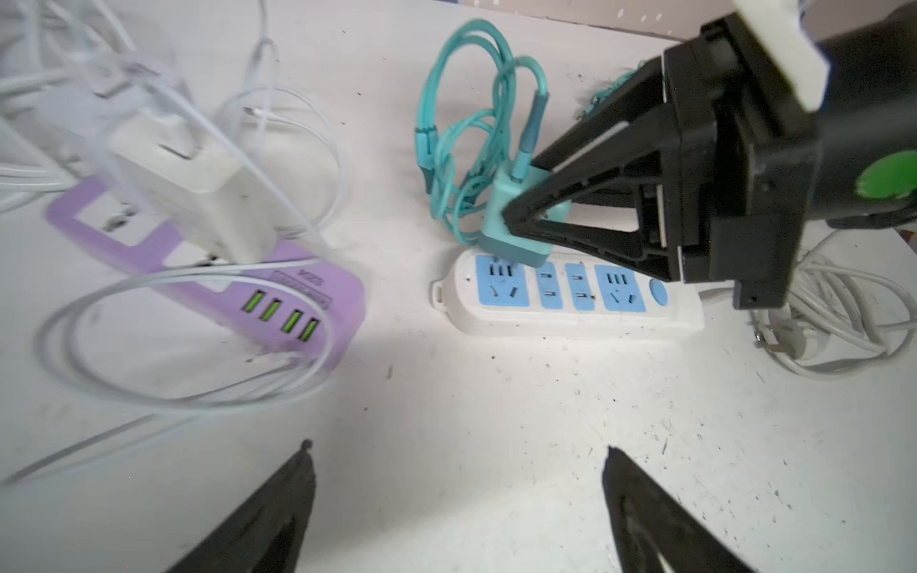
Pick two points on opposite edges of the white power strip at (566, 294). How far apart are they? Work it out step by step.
Actual size ≈ 19.9 cm
Endpoints: (432, 289), (699, 300)
Size in the image = √((699 − 432)² + (300 − 289)²) = 267 px
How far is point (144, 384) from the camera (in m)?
0.16
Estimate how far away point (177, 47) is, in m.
0.27
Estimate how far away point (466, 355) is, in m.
0.21
